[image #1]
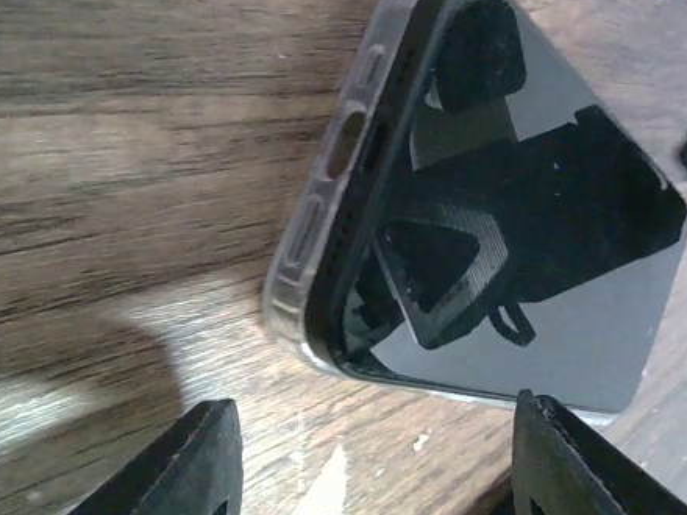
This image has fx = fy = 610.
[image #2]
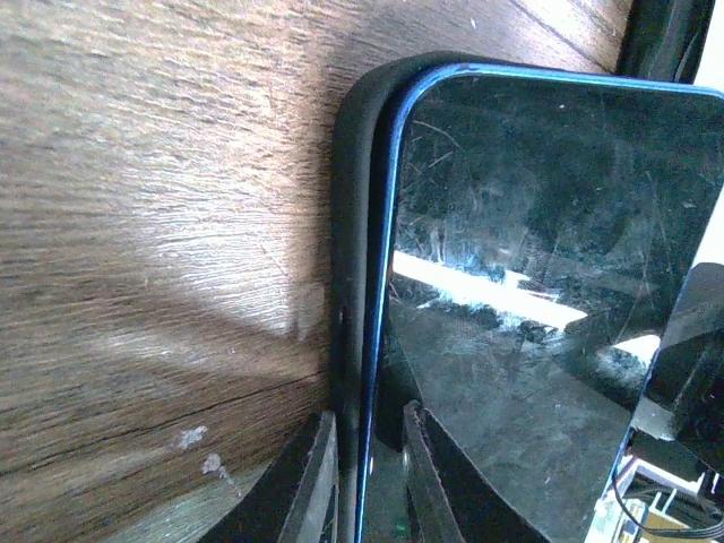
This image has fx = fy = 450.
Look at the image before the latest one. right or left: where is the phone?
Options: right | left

right

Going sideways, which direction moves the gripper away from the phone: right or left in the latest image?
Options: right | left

left

